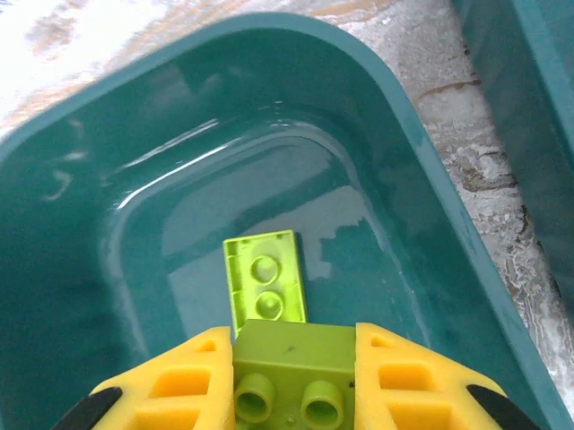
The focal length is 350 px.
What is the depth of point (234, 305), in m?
0.151
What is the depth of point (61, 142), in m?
0.130
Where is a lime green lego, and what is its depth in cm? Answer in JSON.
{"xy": [293, 358], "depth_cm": 7.5}
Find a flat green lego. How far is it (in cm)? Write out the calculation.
Pixel: (265, 278)
Edge pixels: (229, 287), (299, 277)
Apparent span = √((299 - 229)² + (287 - 277)²) = 71 px
Real span ≈ 3.1 cm
Distance from the camera = focal length × real span / apparent span = 350 × 3.1 / 71 = 15.3 cm
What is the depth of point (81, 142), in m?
0.135
